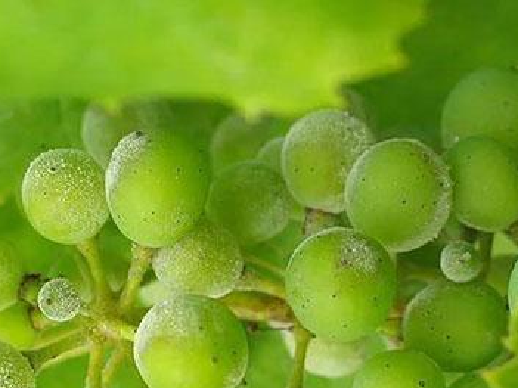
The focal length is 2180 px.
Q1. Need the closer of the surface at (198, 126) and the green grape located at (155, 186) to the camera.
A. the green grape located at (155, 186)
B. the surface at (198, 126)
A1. A

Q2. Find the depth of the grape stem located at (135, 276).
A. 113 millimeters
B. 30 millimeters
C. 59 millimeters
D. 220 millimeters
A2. D

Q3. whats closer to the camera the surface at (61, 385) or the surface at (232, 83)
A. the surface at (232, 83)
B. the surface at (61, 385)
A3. A

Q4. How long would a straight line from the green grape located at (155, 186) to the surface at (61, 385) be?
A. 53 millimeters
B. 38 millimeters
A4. A

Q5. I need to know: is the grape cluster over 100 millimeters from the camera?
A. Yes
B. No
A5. A

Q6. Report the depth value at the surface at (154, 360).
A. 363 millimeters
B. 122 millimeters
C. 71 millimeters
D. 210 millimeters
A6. D

